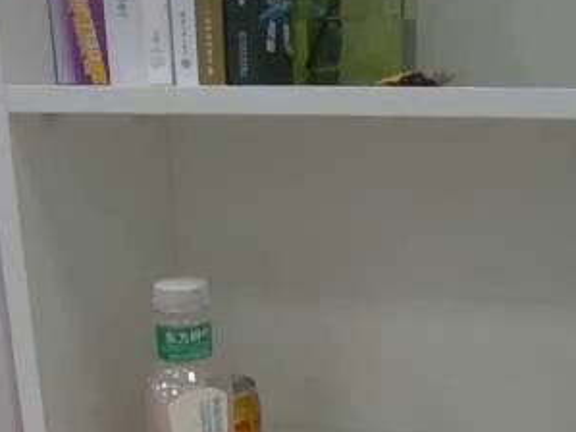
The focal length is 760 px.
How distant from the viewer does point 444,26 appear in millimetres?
692

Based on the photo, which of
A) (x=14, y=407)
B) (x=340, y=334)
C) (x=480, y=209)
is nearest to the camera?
(x=480, y=209)

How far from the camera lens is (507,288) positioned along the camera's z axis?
705 mm

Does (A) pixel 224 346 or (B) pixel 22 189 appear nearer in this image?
(B) pixel 22 189

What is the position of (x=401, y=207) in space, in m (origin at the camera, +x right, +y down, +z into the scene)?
(0.109, -0.008, 0.726)

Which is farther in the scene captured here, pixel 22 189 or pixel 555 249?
pixel 555 249

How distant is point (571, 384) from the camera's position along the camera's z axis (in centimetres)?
69.8

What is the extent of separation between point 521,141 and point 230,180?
28.6 cm

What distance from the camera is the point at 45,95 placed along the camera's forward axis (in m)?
0.549

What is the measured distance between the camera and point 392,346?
2.460 ft

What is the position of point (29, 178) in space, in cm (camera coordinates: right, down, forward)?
(-18.0, -2.5, 58.0)

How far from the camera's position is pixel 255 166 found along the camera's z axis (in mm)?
765

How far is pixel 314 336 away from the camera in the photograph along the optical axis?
773 millimetres

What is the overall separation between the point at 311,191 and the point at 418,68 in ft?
0.513

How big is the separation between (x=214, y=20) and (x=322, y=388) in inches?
15.46

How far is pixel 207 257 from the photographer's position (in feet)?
2.613

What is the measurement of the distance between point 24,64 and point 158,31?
9.5 centimetres

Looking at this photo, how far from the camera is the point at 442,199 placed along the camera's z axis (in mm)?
713

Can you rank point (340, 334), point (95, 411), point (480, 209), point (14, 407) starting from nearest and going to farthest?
point (95, 411)
point (480, 209)
point (340, 334)
point (14, 407)

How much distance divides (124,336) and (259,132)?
0.753 feet

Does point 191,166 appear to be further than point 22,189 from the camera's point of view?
Yes

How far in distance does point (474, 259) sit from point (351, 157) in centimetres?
15.3

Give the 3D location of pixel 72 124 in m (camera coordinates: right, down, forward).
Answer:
(-0.164, -0.069, 0.632)
